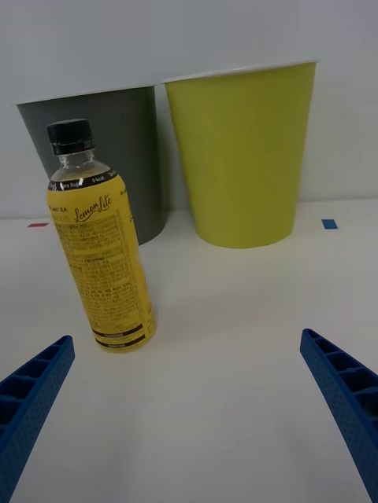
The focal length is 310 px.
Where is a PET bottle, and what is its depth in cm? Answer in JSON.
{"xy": [99, 250], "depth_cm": 24.3}
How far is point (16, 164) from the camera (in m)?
0.64
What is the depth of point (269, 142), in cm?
37.3
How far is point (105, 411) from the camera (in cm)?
24.3
